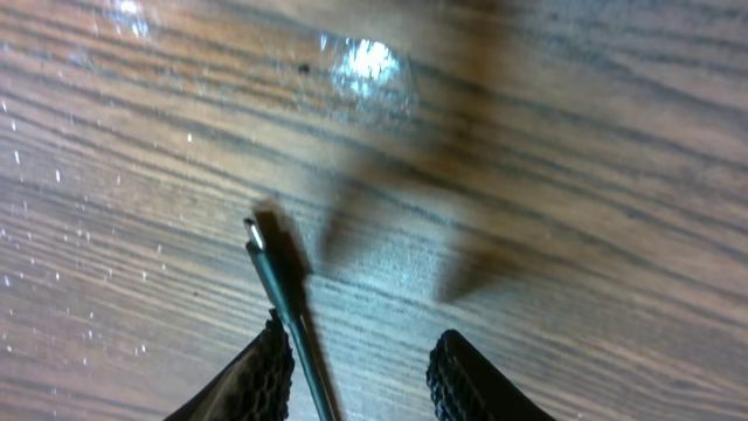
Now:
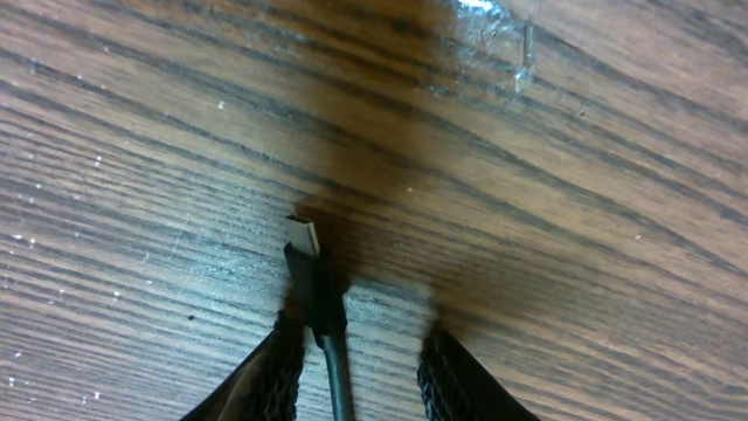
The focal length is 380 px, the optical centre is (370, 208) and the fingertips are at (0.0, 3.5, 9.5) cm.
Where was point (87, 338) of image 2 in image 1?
[131, 306]
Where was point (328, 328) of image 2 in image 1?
[291, 307]
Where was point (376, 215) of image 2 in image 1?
[315, 217]
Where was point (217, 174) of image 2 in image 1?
[196, 188]
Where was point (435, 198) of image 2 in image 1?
[358, 203]
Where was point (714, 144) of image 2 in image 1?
[604, 151]
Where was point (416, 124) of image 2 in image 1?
[331, 144]
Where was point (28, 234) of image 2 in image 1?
[85, 231]
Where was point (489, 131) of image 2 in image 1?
[391, 148]
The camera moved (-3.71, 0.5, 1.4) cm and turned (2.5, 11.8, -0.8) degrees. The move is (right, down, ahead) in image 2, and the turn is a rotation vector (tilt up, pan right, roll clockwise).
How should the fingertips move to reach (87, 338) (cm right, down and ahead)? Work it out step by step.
Same point in image 1: (131, 306)
Lens distortion: small
Without the rotation = (131, 306) rotated by (-2.5, -11.8, 0.8) degrees = (-3, 339)
Parallax in x = -3 - 87 = -90 px
Pixels from centre = -3 - 370 = -373 px
Depth = (focal length * move right - pixels from centre * move ahead) / parallax = (380 * (-3.71) - (-373) * 1.4) / (-90) = (-1409.8 - (-522.2)) / (-90) = -887.6 / (-90) = 9.9 cm
Right of the camera ≈ -7.5 cm
Down from the camera ≈ 3.4 cm
From the fingertips = (right, down, depth) - fingertips = (-7.5, 3.4, 9.9) - (0.0, 3.5, 9.5) = (-7.5, -0.1, 0.4) cm
Between the fingers? no
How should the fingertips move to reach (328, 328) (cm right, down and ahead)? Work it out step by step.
Same point in image 1: (291, 307)
Lens distortion: small
Without the rotation = (291, 307) rotated by (-2.5, -11.8, 0.8) degrees = (201, 331)
Parallax in x = 201 - 328 = -127 px
Pixels from centre = 201 - 370 = -169 px
Depth = (focal length * move right - pixels from centre * move ahead) / parallax = (380 * (-3.71) - (-169) * 1.4) / (-127) = (-1409.8 - (-236.6)) / (-127) = -1173.2 / (-127) = 9.2 cm
Right of the camera = (x - centre x) * depth / focal length = (328 - 370) * 9.2 / 380 = -1.0 cm
Down from the camera = (y - centre y) * depth / focal length = (328 - 208) * 9.2 / 380 = 2.9 cm
From the fingertips = (right, down, depth) - fingertips = (-1.0, 2.9, 9.2) - (0.0, 3.5, 9.5) = (-1.0, -0.6, -0.3) cm
Between the fingers? yes
